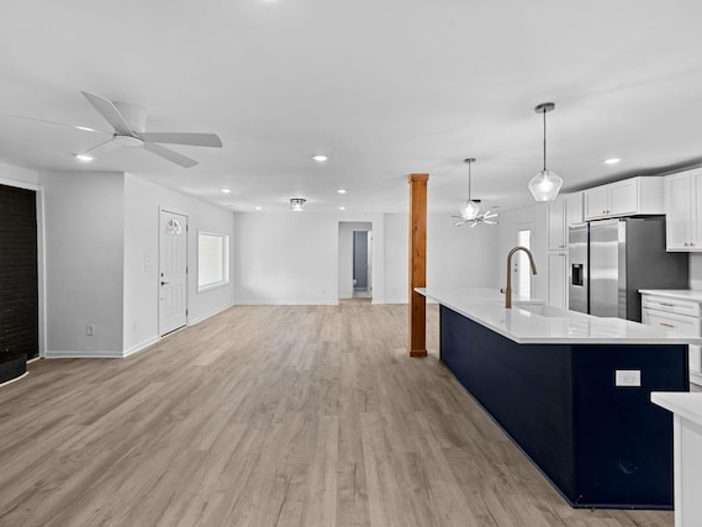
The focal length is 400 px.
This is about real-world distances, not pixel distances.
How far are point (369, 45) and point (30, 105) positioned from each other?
2418mm

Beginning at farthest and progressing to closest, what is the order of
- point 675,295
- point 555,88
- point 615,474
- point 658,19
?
point 675,295 → point 555,88 → point 615,474 → point 658,19

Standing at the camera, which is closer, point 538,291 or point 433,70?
point 433,70

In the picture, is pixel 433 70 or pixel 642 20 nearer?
pixel 642 20

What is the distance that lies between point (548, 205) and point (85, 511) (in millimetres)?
7161

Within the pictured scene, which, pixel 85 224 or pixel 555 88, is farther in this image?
pixel 85 224

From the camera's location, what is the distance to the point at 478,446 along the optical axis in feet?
8.97

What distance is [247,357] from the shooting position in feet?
16.7

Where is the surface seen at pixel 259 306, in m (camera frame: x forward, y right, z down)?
(9.66, -2.23, 1.06)

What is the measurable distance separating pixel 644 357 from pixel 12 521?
131 inches

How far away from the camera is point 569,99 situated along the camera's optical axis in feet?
8.77

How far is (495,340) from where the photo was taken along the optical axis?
3170 mm

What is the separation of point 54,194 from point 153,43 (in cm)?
411

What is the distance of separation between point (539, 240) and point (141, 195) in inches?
297

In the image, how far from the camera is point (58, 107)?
9.09 ft

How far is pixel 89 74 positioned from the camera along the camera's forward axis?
2.28 m

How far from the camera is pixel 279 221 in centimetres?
993

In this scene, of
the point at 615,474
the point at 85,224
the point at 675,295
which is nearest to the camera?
the point at 615,474

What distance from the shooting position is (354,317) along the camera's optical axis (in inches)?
322

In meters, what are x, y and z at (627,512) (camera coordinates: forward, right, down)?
(2.05, 1.42, 1.28)

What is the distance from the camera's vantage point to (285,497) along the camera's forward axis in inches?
84.8

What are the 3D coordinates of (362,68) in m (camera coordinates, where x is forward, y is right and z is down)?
(2.24, 0.06, -1.10)

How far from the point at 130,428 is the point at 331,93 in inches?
113
